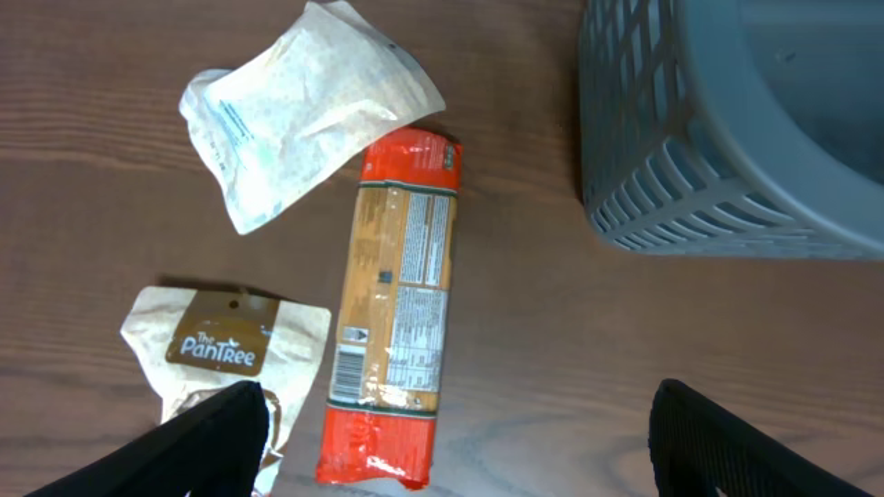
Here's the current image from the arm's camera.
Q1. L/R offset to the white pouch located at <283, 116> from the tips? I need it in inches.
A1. My estimate is 5.3 in left.

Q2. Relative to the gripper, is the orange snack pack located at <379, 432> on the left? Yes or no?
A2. yes

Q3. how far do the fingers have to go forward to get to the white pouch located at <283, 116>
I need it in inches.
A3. Looks like 12.4 in.

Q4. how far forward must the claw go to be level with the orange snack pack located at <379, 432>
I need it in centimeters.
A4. Close to 17.4 cm.

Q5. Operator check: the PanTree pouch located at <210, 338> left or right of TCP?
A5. Left, I think.

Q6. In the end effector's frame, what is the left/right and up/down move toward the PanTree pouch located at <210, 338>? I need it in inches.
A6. The in-plane displacement from the gripper axis to the PanTree pouch located at <210, 338> amounts to 7.2 in left and 5.7 in down.

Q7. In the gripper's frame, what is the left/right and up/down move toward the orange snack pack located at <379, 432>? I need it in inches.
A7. The gripper should go 2.0 in left and 8.1 in down.

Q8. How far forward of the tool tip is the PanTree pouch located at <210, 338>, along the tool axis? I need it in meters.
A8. Around 0.211 m to go.

